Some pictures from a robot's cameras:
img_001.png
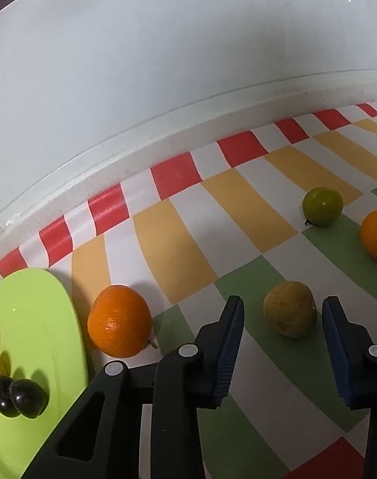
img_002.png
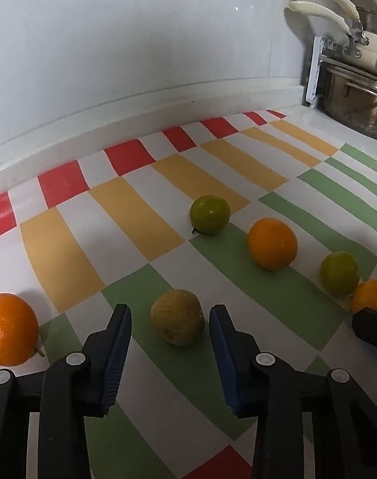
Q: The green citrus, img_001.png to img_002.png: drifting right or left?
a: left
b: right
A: a: left
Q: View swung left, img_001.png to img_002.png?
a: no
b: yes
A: a: no
